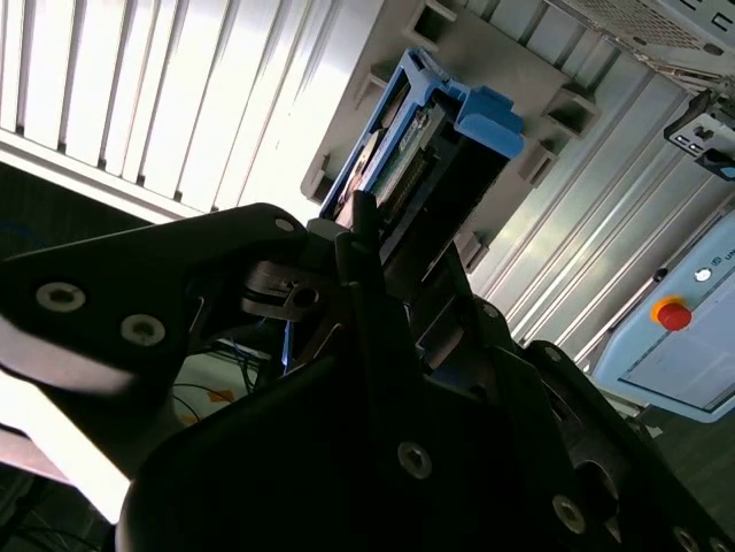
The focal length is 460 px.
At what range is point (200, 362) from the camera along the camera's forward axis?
1488 mm

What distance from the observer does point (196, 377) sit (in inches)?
59.94

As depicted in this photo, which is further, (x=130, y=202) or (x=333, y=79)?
(x=130, y=202)

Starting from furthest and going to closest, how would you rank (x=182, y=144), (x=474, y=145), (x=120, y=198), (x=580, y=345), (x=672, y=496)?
(x=580, y=345) → (x=120, y=198) → (x=182, y=144) → (x=474, y=145) → (x=672, y=496)

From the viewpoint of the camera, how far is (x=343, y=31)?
1.293 ft

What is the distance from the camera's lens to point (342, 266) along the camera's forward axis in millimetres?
107

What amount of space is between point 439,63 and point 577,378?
0.356 metres

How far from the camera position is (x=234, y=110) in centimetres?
43.1

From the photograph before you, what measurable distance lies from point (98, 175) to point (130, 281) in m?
0.466

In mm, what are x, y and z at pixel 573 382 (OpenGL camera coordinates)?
(51, -27, -111)

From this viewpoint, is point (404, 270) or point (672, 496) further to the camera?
point (404, 270)

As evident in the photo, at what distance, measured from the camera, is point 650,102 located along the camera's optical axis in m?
0.419

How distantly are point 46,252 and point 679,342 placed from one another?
1.987 ft

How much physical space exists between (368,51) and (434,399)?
1.255ft

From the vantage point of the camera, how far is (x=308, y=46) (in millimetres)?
401

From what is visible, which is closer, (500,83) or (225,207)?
(500,83)

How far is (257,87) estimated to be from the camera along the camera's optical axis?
420 mm

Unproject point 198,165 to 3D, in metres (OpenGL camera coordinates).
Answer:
(-0.171, 0.110, -0.460)

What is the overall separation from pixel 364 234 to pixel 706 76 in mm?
339

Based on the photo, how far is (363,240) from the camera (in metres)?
0.119

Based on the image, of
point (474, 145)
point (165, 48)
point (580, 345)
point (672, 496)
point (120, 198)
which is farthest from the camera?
point (580, 345)

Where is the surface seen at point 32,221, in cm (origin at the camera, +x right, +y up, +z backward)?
(-104.0, 16.2, -140.0)

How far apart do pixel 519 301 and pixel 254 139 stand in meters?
0.347
